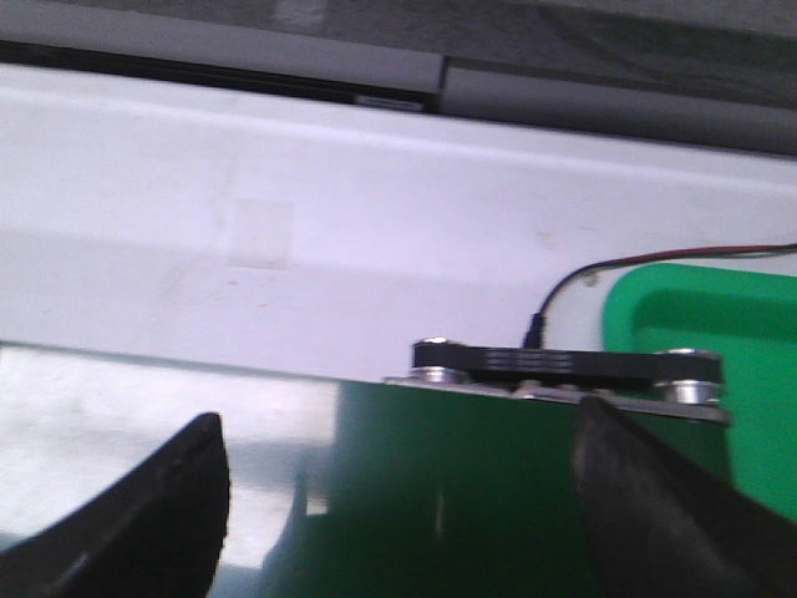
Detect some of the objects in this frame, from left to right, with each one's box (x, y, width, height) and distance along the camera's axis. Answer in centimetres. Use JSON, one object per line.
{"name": "dark green board", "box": [263, 384, 464, 213], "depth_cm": 21.1}
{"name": "black metal bracket", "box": [412, 339, 310, 51], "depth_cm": 24.5}
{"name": "green plastic tray", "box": [603, 264, 194, 257], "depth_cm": 30.1}

